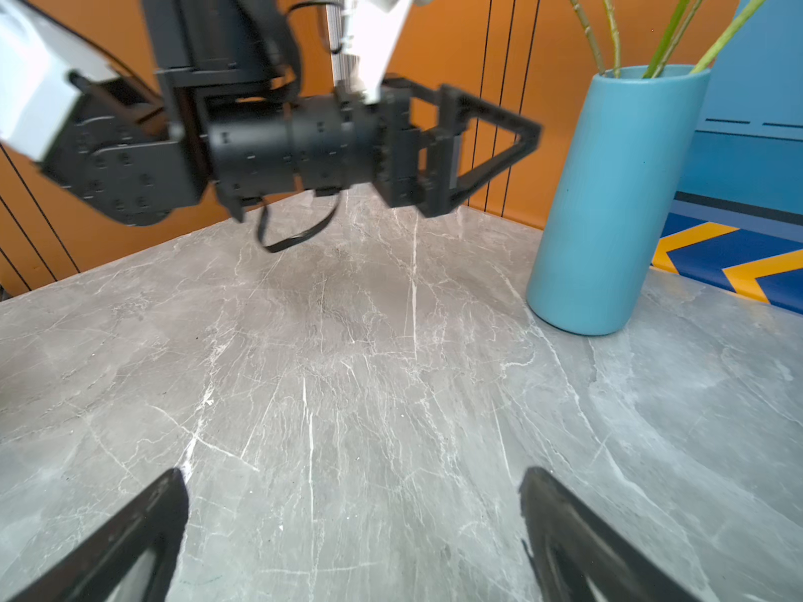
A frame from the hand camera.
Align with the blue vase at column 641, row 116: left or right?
right
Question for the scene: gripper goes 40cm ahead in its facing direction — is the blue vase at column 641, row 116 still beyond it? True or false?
false
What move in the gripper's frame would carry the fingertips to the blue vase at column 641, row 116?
21.2cm right, then 8.4cm up, then 20.8cm forward
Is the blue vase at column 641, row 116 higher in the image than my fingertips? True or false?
true
